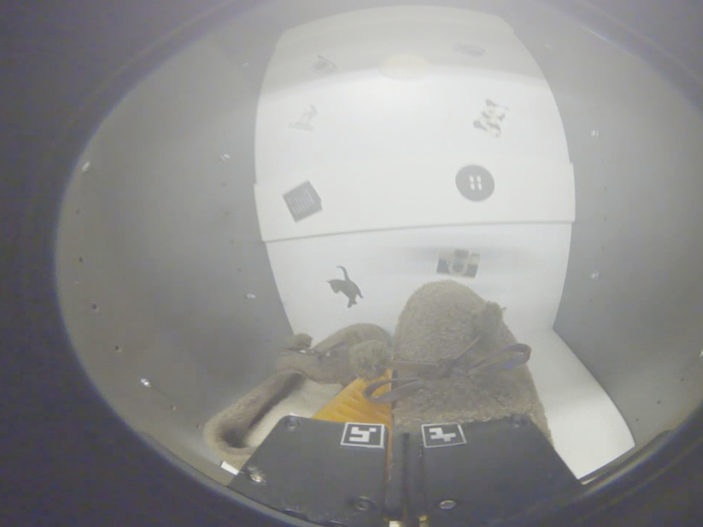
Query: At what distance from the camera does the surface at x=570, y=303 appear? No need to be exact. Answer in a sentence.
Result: In camera coordinates, the surface at x=570, y=303 has a depth of 17 cm.
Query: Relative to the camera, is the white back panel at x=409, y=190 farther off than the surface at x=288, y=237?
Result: no
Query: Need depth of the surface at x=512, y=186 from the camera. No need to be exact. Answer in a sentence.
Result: From where the picture was taken, the surface at x=512, y=186 is about 18 cm away.
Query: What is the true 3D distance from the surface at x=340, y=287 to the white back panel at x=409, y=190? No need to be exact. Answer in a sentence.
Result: The vector from the surface at x=340, y=287 to the white back panel at x=409, y=190 has a length of 14 cm.
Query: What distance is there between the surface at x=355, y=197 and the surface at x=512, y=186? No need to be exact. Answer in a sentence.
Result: In the real scene, the surface at x=355, y=197 and the surface at x=512, y=186 are separated by 16 cm, point to point.
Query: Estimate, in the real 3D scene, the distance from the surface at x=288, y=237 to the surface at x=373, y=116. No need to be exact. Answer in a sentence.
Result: The actual distance between the surface at x=288, y=237 and the surface at x=373, y=116 is close to 17 cm.
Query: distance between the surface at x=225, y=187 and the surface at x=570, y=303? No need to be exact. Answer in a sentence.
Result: The straight-line distance between the surface at x=225, y=187 and the surface at x=570, y=303 is 39 cm.
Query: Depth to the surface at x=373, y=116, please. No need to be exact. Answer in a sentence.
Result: The z-distance from the camera to the surface at x=373, y=116 is 20 cm.
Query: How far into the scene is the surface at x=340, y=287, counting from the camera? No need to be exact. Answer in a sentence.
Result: Along the camera's viewing axis, the surface at x=340, y=287 is 26 cm out.
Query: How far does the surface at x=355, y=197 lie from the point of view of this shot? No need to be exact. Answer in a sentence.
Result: The z-distance from the camera to the surface at x=355, y=197 is 22 cm.
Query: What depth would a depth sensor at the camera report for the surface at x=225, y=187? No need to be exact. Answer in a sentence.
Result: The camera sees the surface at x=225, y=187 at a depth of 20 cm.
